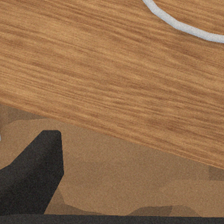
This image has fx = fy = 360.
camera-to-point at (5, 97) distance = 343 millimetres
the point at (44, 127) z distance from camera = 347 millimetres
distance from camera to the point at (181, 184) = 347 millimetres
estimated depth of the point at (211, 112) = 319 millimetres
